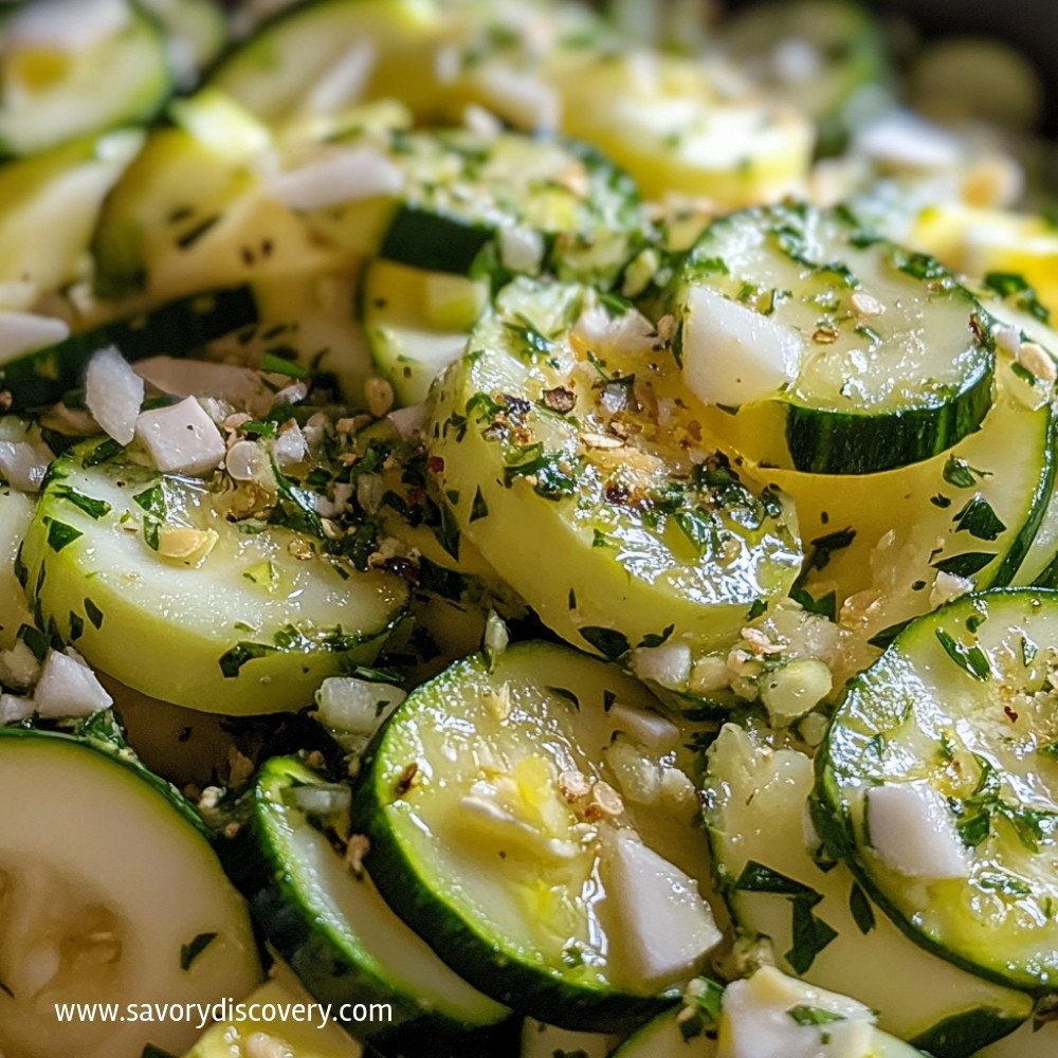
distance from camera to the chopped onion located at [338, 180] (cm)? 26.1
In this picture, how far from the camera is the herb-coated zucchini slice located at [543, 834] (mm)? 200
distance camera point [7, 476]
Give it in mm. 233
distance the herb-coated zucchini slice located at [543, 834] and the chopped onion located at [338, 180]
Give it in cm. 10.5
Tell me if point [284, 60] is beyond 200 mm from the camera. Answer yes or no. Yes.
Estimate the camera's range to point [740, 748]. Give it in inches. 8.2
